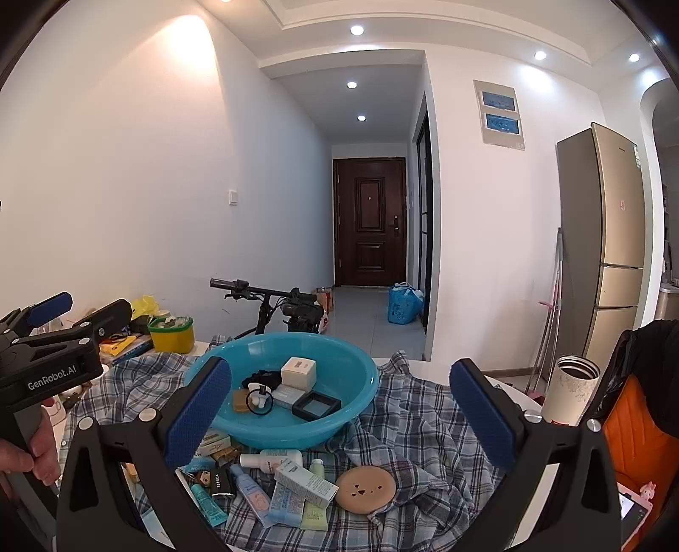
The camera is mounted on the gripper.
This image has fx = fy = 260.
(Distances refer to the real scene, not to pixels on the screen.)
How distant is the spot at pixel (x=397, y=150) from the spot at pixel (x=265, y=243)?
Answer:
3.05 m
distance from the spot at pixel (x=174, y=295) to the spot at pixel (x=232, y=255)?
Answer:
0.54 m
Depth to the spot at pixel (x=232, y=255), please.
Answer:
1.51 m
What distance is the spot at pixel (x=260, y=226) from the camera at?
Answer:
1.87 m
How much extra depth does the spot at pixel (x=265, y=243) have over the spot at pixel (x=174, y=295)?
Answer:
0.93 m
